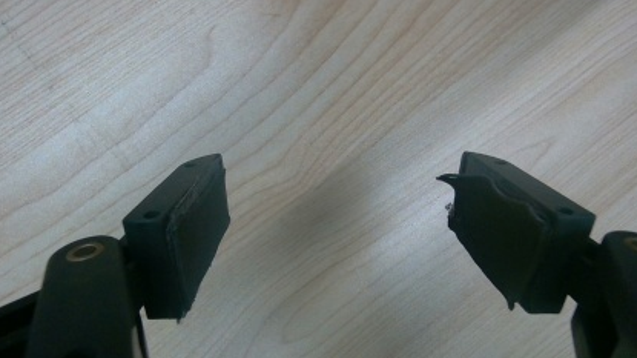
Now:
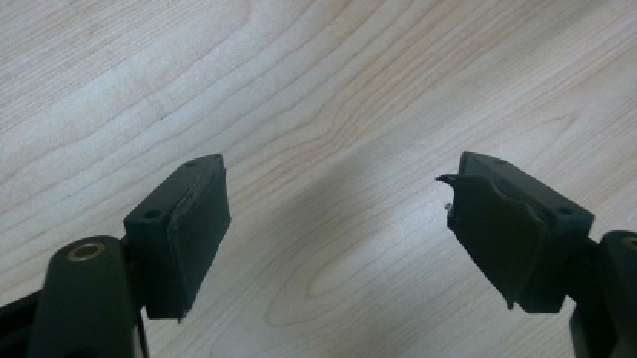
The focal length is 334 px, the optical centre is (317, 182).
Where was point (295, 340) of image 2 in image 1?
out of view
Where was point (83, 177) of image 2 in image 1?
[51, 234]
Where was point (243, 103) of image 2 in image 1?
[208, 149]
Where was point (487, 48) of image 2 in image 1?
[457, 76]
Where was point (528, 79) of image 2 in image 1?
[502, 106]
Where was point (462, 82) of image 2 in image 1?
[433, 113]
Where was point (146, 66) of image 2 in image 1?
[108, 118]
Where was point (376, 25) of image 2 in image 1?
[341, 60]
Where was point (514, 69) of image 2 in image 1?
[487, 97]
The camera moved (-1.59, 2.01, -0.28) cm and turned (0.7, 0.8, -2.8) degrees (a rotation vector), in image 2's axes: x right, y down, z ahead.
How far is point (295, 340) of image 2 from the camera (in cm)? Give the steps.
In image 1: out of view, so can't triangulate
Depth: about 14.5 cm
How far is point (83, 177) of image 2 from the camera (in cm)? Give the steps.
In image 1: (51, 234)
Lens distortion: small
Corrected for the turn = (51, 234) rotated by (-0.7, -0.8, 2.8) degrees = (40, 225)
Parallax in y = 225 - 177 = 48 px
Pixels from centre = 225 - 182 = 43 px
Depth = (focal length * move down - pixels from centre * move ahead) / parallax = (334 * 2.01 - 43 * (-0.28)) / 48 = (671.34 - (-12.04)) / 48 = 683.38 / 48 = 14.2 cm
